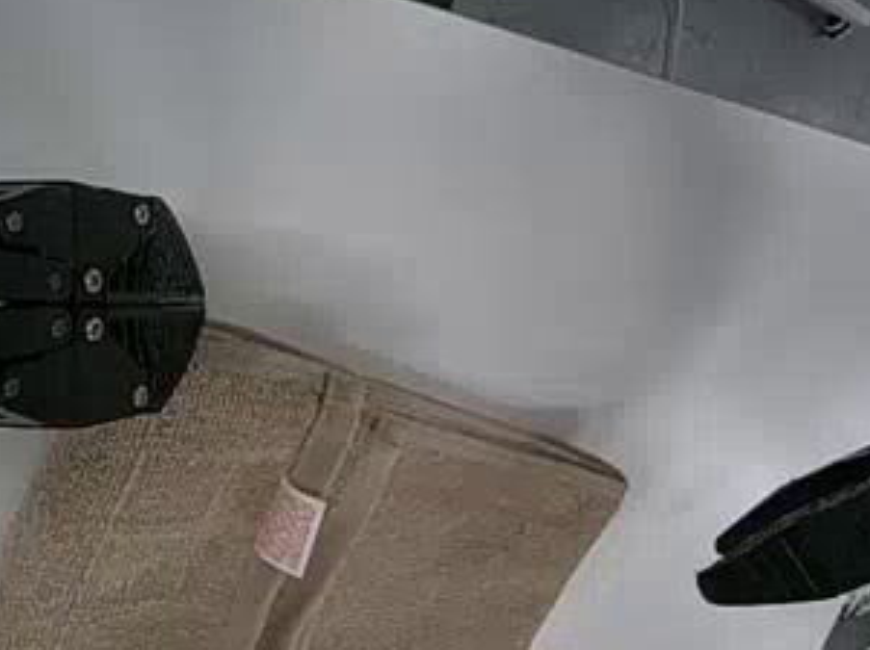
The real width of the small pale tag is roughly 2cm.
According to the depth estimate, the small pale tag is 26cm from the camera.
